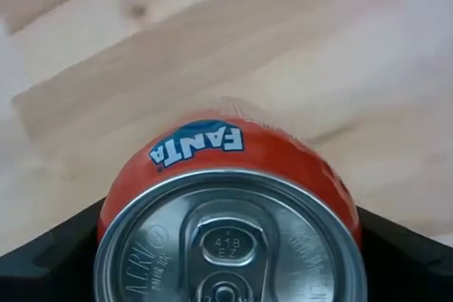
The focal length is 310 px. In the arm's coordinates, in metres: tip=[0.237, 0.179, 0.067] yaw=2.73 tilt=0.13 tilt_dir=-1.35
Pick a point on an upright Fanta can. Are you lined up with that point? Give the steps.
Upright Fanta can: at (225, 176)
Going straight down, the gripper lands at: (226, 208)
Gap right in the image ~ -0.001 m
Gap up in the image ~ 0.026 m
Image right, in the arm's axes = (cos(yaw), sin(yaw)) = (cos(2.73), sin(2.73)) = (-0.916, 0.400)
Image up, in the arm's axes = (-sin(yaw), cos(yaw)) = (-0.400, -0.916)
Move = gap right * image right + gap up * image up = -0.001 * (-0.916, 0.400) + 0.026 * (-0.400, -0.916) = (-0.009, -0.024) m
Goal = tip + move = (0.237, 0.179) + (-0.009, -0.024) = (0.228, 0.155) m
Length of the move = sqrt((-0.009)**2 + (-0.024)**2) = 0.026 m
Lined up (within 0.02 m)? 0.026 >= 0.02, so no
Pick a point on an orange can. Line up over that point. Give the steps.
Orange can: at (228, 235)
Going straight down, the gripper lands at: (226, 208)
Gap right in the image ~ -0.001 m
Gap up in the image ~ 0.012 m, after correcting for the viewing angle (in raw pixels, the point is below the landing spot)
Image right, in the arm's axes = (cos(yaw), sin(yaw)) = (cos(2.73), sin(2.73)) = (-0.916, 0.400)
Image up, in the arm's axes = (-sin(yaw), cos(yaw)) = (-0.400, -0.916)
Move = gap right * image right + gap up * image up = -0.001 * (-0.916, 0.400) + 0.012 * (-0.400, -0.916) = (-0.004, -0.011) m
Goal = tip + move = (0.237, 0.179) + (-0.004, -0.011) = (0.233, 0.168) m
Length of the move = sqrt((-0.004)**2 + (-0.011)**2) = 0.012 m
Lined up to begin with (within 0.02 m)? 0.012 < 0.02, so yes
